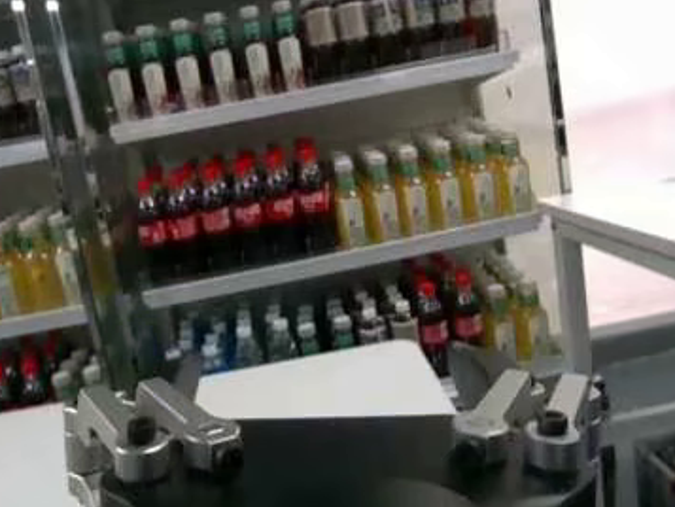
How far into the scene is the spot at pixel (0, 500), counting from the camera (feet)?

approximately 1.6 feet

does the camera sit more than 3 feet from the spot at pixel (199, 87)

yep

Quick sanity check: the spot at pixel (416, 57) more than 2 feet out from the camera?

yep

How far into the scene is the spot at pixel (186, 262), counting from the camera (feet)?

approximately 4.4 feet

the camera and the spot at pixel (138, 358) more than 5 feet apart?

nope

